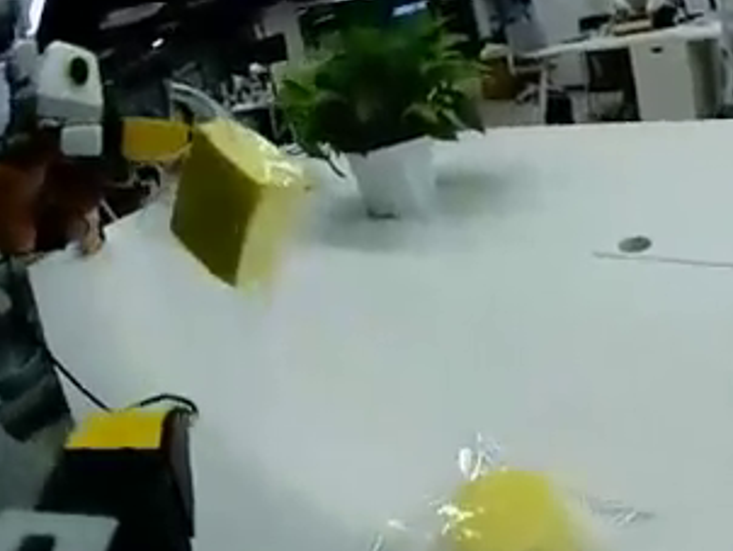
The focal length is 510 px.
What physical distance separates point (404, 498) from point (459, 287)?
12.20 inches

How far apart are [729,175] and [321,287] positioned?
632 millimetres

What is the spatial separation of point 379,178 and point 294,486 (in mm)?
577

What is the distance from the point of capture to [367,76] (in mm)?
768

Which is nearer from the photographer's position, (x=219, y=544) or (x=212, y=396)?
(x=219, y=544)

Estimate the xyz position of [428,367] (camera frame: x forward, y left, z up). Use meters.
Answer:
(0.487, -0.057, -0.090)

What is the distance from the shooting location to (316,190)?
1.225m

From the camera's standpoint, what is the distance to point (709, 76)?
247.4cm

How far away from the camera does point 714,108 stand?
100.80 inches

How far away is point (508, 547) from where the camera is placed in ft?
0.815

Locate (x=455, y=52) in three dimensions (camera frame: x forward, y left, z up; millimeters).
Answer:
(815, -146, 386)

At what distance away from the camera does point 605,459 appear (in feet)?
1.038

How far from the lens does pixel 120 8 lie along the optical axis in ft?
15.090

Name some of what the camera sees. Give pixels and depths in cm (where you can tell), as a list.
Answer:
- potted green plant (387,98): 78.4 cm
- black cable (154,399)
- round yellow block (515,537): 25.2 cm

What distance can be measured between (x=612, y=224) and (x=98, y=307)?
92.5 centimetres

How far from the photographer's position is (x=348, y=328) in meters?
0.601

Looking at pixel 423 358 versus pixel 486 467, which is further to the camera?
pixel 423 358

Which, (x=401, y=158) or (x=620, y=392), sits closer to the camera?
(x=620, y=392)
